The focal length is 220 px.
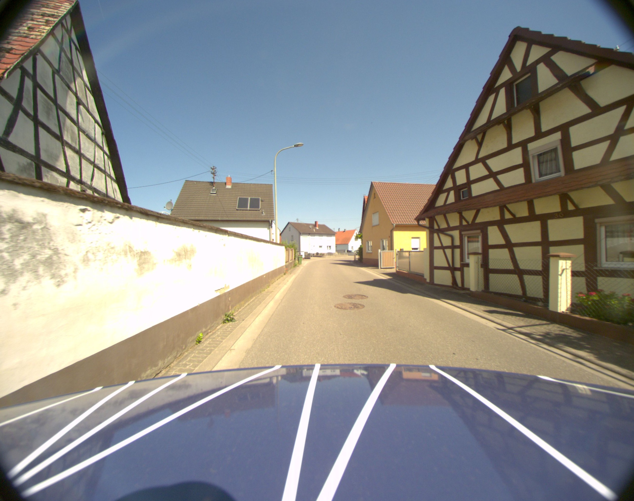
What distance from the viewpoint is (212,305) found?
4.15m

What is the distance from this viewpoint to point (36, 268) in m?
1.53

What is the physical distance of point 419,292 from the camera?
9004 millimetres

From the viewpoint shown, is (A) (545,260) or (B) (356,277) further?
(B) (356,277)

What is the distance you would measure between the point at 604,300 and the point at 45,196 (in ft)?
42.9

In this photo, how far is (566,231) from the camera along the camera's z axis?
17.6 ft

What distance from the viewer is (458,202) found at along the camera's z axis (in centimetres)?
803

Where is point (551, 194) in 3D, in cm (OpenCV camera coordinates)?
(563, -140, 536)

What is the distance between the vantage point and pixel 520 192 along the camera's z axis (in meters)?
6.17

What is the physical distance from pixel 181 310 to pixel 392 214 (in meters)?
18.0

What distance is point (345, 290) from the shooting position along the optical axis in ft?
30.6

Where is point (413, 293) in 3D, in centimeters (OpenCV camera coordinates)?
(383, 162, 892)

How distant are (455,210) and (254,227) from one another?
17642 millimetres

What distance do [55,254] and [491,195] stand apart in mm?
9137

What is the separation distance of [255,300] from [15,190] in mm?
5661

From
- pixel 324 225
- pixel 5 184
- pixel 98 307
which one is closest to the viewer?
pixel 98 307

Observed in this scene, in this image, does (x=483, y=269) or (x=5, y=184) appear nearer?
(x=5, y=184)

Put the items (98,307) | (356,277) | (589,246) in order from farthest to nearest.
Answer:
(356,277) > (589,246) > (98,307)

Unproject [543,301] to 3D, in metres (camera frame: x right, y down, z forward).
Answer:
(5.92, 1.29, 5.86)

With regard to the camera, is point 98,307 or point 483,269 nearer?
point 98,307

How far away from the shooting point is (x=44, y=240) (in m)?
1.57

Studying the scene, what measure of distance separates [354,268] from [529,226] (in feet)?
53.8

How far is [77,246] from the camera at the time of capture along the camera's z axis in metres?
1.79
